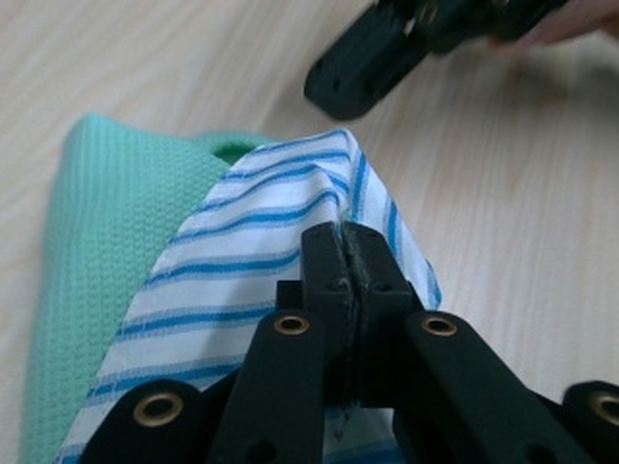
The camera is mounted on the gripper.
Query: which of the point at [277, 242] and the point at [302, 57] does the camera see from farther away
Use a full sentence.
Result: Of the point at [277, 242] and the point at [302, 57], the one sitting further away is the point at [302, 57].
Query: which of the point at [142, 221] and the point at [474, 126] does the camera see from farther away
Use a full sentence.
Result: Of the point at [142, 221] and the point at [474, 126], the one sitting further away is the point at [474, 126].
Query: which of the point at [560, 250] and the point at [370, 58] does the camera see from farther away
Use a full sentence.
Result: Of the point at [560, 250] and the point at [370, 58], the one sitting further away is the point at [560, 250].
Query: How far into the scene is the point at [467, 366], counting from the camera? Use a full sentence.
Result: From the viewpoint of this photo, the point at [467, 366] is 6.3 cm away.
Query: What's the distance between the point at [474, 126] and the point at [560, 250]? Use a full sentence.
Result: The straight-line distance between the point at [474, 126] and the point at [560, 250] is 7.3 cm.
Query: How far apart are the point at [277, 242] and the point at [467, 366] in real space, point to point? Use a full sentence.
Result: The straight-line distance between the point at [277, 242] and the point at [467, 366] is 7.2 cm.
Query: What is the direct line distance between the point at [142, 221] and the point at [370, 58]? Use a full sentence.
Result: The estimated distance from the point at [370, 58] to the point at [142, 221] is 9.5 cm.
